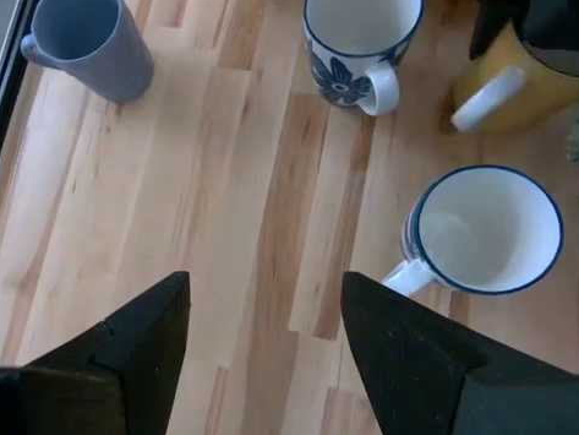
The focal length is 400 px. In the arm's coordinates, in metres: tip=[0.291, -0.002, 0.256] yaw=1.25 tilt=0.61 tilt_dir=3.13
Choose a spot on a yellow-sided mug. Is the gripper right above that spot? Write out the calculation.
Yellow-sided mug: pixel (508, 91)
Where the gripper would land: (308, 307)
Error right in the image ≈ 0.149 m
Error up in the image ≈ 0.147 m
Image right, in the arm's axes = (cos(yaw), sin(yaw)) = (cos(1.25), sin(1.25)) = (0.315, 0.949)
Image up, in the arm's axes = (-sin(yaw), cos(yaw)) = (-0.949, 0.315)
Move = error right * image right + error up * image up = 0.149 * (0.315, 0.949) + 0.147 * (-0.949, 0.315) = (-0.093, 0.188) m
New position = tip + move = (0.291, -0.002) + (-0.093, 0.188) = (0.198, 0.186) m
Distance to move = sqrt((-0.093)^2 + 0.188^2) = 0.210 m
Lined up (within 0.02 m)? 0.210 >= 0.02, so no
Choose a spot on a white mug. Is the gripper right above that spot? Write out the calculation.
White mug: pixel (484, 228)
Where the gripper would land: (308, 307)
Error right in the image ≈ 0.146 m
Error up in the image ≈ 0.061 m
Image right, in the arm's axes = (cos(yaw), sin(yaw)) = (cos(1.25), sin(1.25)) = (0.315, 0.949)
Image up, in the arm's axes = (-sin(yaw), cos(yaw)) = (-0.949, 0.315)
Move = error right * image right + error up * image up = 0.146 * (0.315, 0.949) + 0.061 * (-0.949, 0.315) = (-0.012, 0.158) m
New position = tip + move = (0.291, -0.002) + (-0.012, 0.158) = (0.279, 0.156) m
Distance to move = sqrt((-0.012)^2 + 0.158^2) = 0.158 m
Lined up (within 0.02 m)? 0.158 >= 0.02, so no
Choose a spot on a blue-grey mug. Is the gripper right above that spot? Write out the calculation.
Blue-grey mug: pixel (83, 41)
Where the gripper would land: (308, 307)
Error right in the image ≈ -0.209 m
Error up in the image ≈ 0.262 m
Image right, in the arm's axes = (cos(yaw), sin(yaw)) = (cos(1.25), sin(1.25)) = (0.315, 0.949)
Image up, in the arm's axes = (-sin(yaw), cos(yaw)) = (-0.949, 0.315)
Move = error right * image right + error up * image up = -0.209 * (0.315, 0.949) + 0.262 * (-0.949, 0.315) = (-0.314, -0.116) m
New position = tip + move = (0.291, -0.002) + (-0.314, -0.116) = (-0.023, -0.118) m
Distance to move = sqrt((-0.314)^2 + (-0.116)^2) = 0.335 m
Lined up (within 0.02 m)? 0.335 >= 0.02, so no
